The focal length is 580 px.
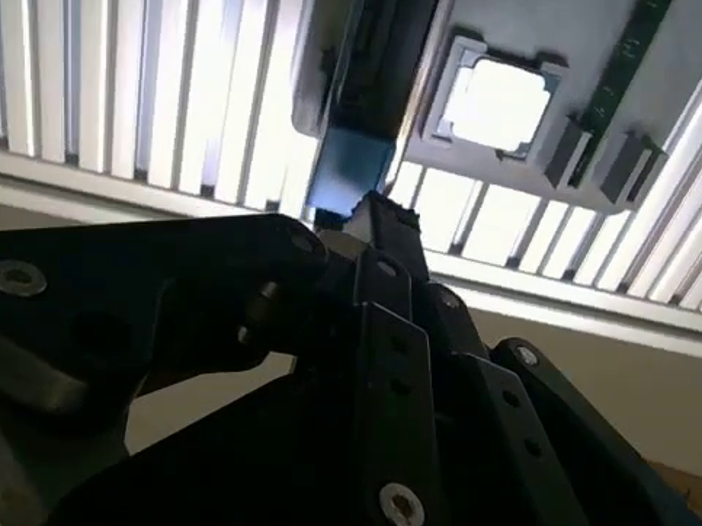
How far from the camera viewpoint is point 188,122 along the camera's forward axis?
327mm

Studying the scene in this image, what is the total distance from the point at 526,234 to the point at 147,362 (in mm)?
320

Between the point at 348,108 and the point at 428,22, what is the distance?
3.1 centimetres

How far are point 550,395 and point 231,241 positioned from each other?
6.5 centimetres

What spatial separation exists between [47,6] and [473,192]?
253mm

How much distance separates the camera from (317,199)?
0.572 ft

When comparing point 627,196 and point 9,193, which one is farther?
point 9,193

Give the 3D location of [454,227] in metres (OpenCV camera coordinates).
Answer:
(0.065, -0.022, 0.360)

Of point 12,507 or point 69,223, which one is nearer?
point 12,507

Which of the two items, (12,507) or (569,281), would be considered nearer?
(12,507)

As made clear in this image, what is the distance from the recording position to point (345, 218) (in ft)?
0.58

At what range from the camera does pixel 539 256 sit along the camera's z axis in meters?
0.37

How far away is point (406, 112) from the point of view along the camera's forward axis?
162mm

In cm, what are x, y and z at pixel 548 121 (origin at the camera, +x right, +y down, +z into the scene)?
(10.7, -7.7, 30.9)

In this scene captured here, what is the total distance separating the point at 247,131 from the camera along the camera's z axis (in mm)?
328

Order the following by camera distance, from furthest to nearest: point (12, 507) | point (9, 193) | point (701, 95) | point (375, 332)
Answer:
1. point (9, 193)
2. point (701, 95)
3. point (375, 332)
4. point (12, 507)

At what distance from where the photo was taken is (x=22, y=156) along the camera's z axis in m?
0.34

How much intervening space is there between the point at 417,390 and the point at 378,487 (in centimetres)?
2.2

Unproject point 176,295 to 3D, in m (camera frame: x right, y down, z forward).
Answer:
(-0.027, 0.005, 0.090)

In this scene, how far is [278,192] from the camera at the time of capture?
1.148 ft

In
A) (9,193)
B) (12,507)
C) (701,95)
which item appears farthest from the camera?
(9,193)

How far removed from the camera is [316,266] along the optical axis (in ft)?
0.35

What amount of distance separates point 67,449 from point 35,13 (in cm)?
30.6
